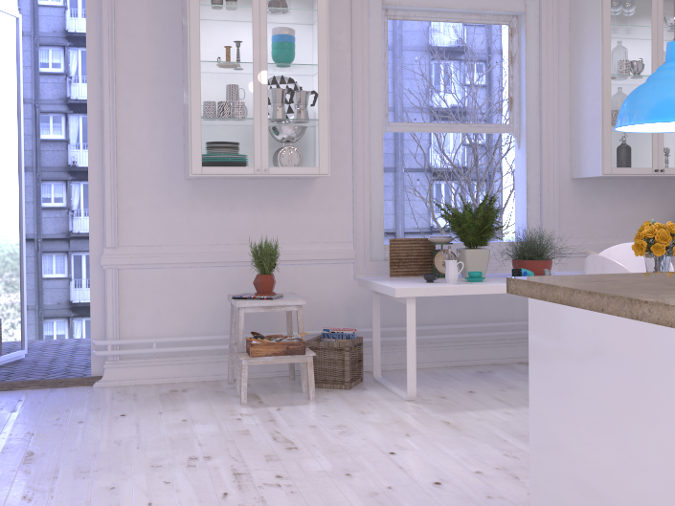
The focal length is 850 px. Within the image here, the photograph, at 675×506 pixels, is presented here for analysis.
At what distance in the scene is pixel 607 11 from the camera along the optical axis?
540cm

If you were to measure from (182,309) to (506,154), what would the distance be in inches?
131

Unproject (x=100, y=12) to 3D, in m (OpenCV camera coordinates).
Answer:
(-1.43, -1.45, 5.06)

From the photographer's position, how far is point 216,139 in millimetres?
4830

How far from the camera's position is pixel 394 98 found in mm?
5647

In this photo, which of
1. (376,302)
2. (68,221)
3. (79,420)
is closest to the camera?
(79,420)

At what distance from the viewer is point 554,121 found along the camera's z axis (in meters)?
5.77

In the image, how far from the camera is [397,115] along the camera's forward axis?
5.66 meters

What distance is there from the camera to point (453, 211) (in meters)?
4.98

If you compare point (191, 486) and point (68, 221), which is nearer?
point (191, 486)

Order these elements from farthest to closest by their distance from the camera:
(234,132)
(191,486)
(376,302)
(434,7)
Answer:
(434,7) > (376,302) > (234,132) > (191,486)

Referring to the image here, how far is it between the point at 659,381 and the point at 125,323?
3.94 m

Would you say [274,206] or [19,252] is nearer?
[274,206]

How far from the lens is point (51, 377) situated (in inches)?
211

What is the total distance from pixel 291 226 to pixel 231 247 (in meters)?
0.40

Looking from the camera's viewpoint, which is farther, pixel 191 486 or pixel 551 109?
pixel 551 109

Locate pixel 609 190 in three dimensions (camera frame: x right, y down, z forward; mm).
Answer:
(1894, -435, 5903)

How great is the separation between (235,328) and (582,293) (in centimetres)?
334

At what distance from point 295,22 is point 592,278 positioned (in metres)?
3.13

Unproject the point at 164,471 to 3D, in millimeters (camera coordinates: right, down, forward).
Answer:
(-691, 869, 3416)

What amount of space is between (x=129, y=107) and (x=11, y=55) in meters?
1.29

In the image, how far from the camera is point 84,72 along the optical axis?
26.9 ft

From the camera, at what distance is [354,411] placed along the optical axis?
437 cm
